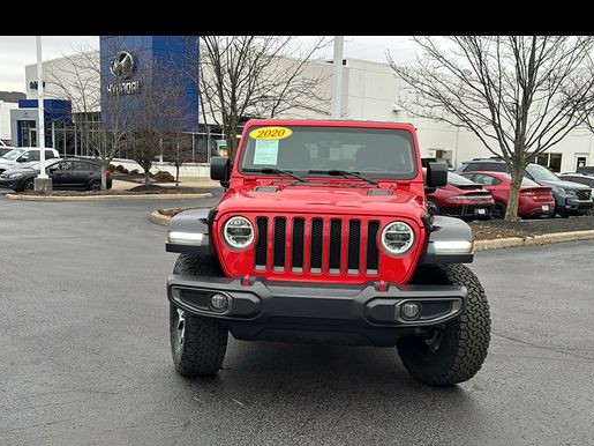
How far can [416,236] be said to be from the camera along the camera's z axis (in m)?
3.96

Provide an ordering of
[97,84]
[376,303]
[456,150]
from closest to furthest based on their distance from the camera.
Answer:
[376,303] < [97,84] < [456,150]

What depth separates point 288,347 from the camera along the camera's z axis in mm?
5346

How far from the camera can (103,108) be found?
29.0 metres

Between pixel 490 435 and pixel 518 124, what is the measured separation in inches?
429

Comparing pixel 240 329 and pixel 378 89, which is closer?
pixel 240 329

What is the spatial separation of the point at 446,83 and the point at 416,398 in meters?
12.3

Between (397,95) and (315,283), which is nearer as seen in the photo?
(315,283)

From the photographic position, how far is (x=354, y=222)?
3.94 meters

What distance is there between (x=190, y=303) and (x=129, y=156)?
24.2 meters

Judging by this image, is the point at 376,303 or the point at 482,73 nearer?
the point at 376,303

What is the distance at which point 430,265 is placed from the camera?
4220 mm

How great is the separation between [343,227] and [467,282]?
3.40ft

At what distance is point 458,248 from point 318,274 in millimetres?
954

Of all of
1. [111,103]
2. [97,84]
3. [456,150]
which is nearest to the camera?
[111,103]

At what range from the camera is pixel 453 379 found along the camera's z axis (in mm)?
4248

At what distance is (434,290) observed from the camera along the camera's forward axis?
3.77m

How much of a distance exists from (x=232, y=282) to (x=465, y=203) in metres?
11.3

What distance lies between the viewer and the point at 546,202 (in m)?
15.5

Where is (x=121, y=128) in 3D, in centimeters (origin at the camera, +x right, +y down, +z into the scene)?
(-753, -403, 2576)

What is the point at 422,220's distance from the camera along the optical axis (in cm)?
399

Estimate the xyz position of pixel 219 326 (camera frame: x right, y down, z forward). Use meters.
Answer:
(-0.55, 0.74, 4.21)

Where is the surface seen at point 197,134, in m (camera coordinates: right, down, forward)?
(-5.71, -5.07, 34.41)
